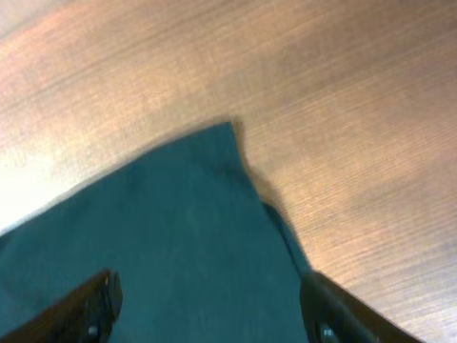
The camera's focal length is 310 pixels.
<question>can u tell if the cloth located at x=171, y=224 is left or right of gripper</question>
<answer>left</answer>
